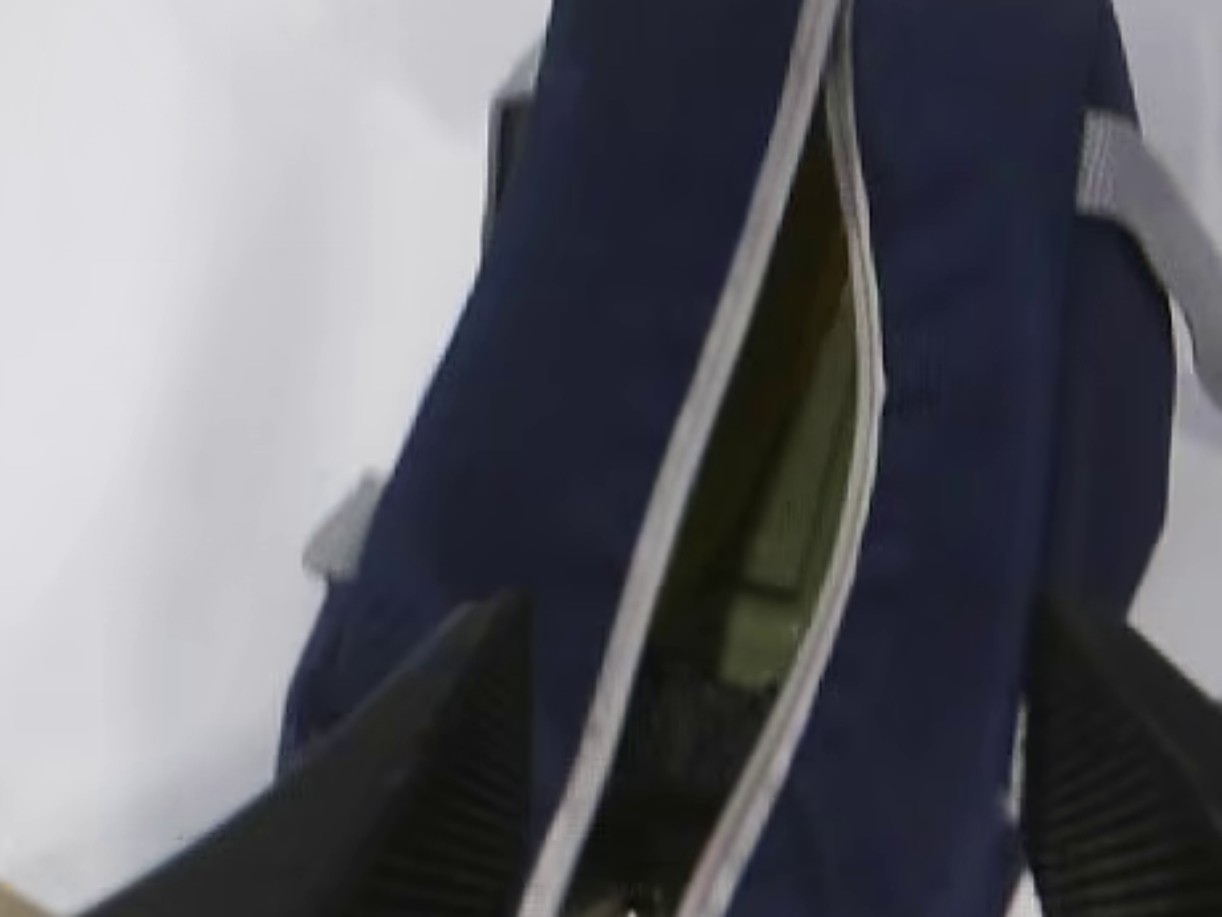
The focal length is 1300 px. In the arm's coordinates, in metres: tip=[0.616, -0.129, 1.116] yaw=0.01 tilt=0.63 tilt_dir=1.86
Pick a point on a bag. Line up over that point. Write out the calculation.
Bag: at (690, 319)
Where the gripper would land: (887, 661)
Gap right in the picture ≈ -0.028 m
Gap up in the picture ≈ 0.057 m
Picture right, in the arm's axes = (cos(yaw), sin(yaw)) = (cos(0.01), sin(0.01)) = (1.000, 0.010)
Picture up, in the arm's axes = (-sin(yaw), cos(yaw)) = (-0.010, 1.000)
Move = gap right × picture right + gap up × picture up = -0.028 × (1.000, 0.010) + 0.057 × (-0.010, 1.000) = (-0.029, 0.057) m
Goal = tip + move = (0.616, -0.129) + (-0.029, 0.057) = (0.587, -0.072) m
Length of the move = √((-0.029)² + 0.057²) = 0.064 m
Lined up already (within 0.02 m)? 0.064 ≥ 0.02, so no
